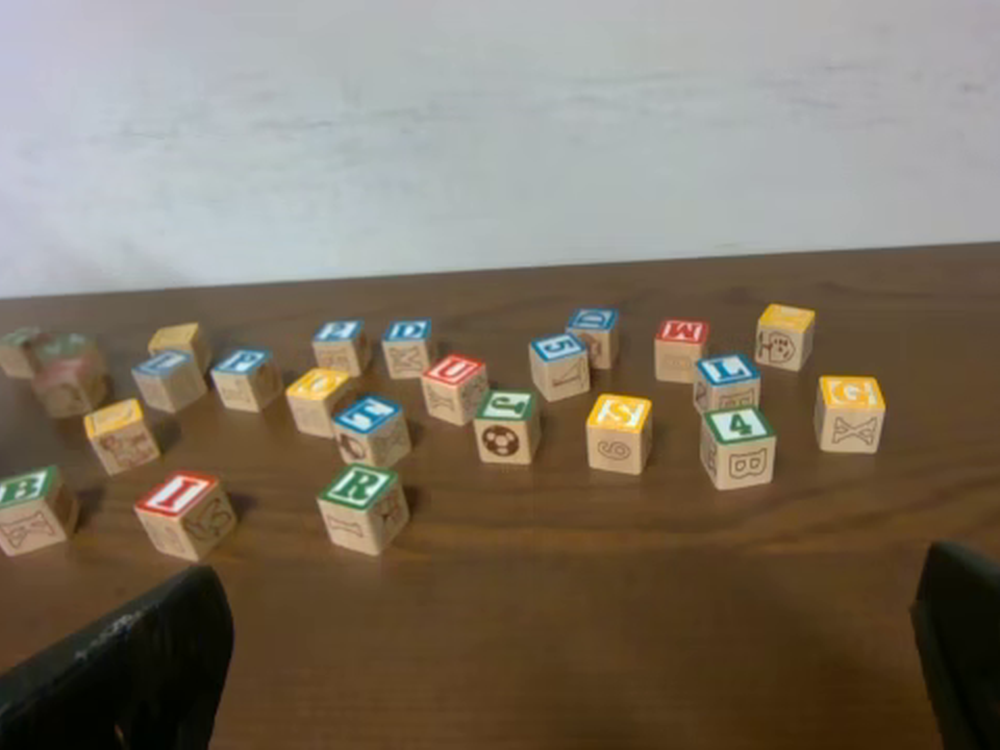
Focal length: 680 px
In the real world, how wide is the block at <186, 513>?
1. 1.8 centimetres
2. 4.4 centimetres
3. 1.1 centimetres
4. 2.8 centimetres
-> 2
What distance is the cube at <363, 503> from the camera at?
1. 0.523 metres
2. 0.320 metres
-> 2
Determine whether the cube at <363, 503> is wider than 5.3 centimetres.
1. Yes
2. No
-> 2
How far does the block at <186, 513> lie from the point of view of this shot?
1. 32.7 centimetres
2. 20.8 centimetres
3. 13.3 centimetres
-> 1
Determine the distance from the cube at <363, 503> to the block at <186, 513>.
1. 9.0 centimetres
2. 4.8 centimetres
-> 1
